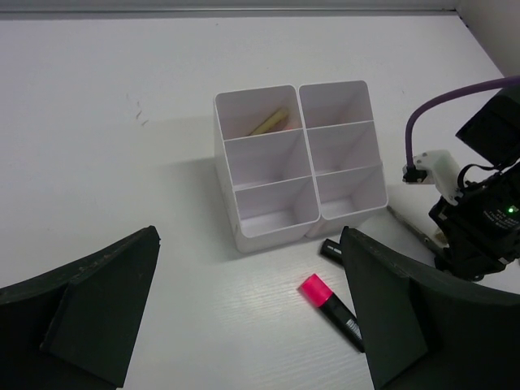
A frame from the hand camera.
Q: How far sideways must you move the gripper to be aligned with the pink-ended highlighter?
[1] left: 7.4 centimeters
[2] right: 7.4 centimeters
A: 2
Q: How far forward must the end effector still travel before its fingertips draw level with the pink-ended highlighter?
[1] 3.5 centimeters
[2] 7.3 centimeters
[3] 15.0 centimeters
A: 2
